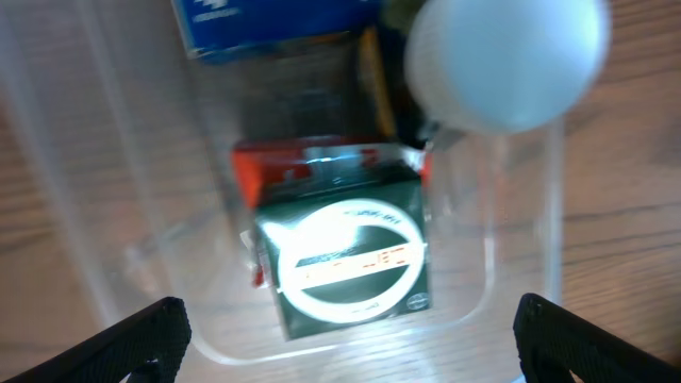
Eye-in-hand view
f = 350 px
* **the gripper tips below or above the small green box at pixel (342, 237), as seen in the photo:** below
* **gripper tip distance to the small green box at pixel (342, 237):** 1.9 inches
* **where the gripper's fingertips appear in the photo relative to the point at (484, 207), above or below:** below
